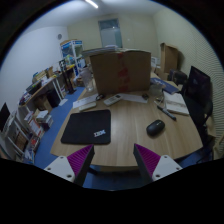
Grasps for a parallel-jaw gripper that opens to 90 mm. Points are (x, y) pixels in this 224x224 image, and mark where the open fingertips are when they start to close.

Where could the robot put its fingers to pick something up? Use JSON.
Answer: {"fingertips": [[149, 123], [161, 133]]}

